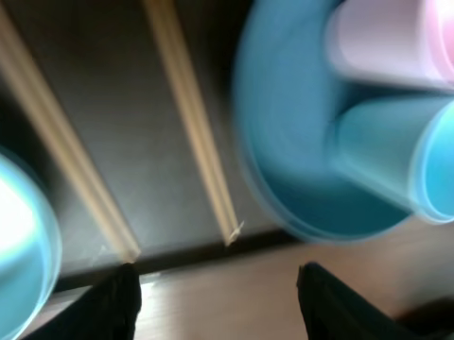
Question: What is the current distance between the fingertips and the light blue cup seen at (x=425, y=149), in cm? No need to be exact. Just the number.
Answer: 14

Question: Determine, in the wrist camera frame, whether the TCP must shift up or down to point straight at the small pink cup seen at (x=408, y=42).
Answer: up

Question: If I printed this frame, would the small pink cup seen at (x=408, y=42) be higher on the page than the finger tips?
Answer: yes

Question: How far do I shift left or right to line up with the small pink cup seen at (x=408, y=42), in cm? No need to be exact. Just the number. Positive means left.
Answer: -10

